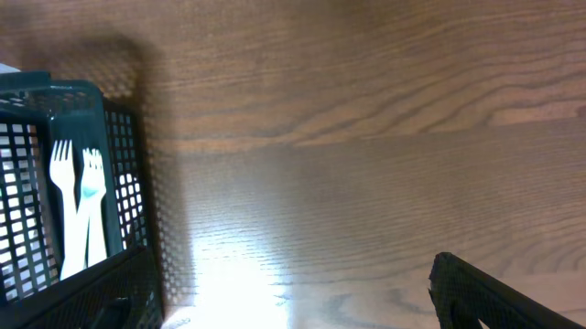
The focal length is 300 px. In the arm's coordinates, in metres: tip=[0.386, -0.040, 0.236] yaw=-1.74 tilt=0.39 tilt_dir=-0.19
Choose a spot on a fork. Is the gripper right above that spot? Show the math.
Fork: pixel (61, 173)
Spot straight below the gripper: (288, 186)
Error right in the picture ≈ -0.255 m
Error up in the picture ≈ 0.013 m
Picture right, in the arm's axes = (cos(yaw), sin(yaw)) = (cos(-1.74), sin(-1.74)) = (-0.168, -0.986)
Picture up, in the arm's axes = (-sin(yaw), cos(yaw)) = (0.986, -0.168)
Move = error right × picture right + error up × picture up = -0.255 × (-0.168, -0.986) + 0.013 × (0.986, -0.168) = (0.056, 0.249) m
Goal = tip + move = (0.386, -0.040) + (0.056, 0.249) = (0.442, 0.209) m
Length of the move = √(0.056² + 0.249²) = 0.255 m
Lined up (within 0.02 m)? 0.255 ≥ 0.02, so no
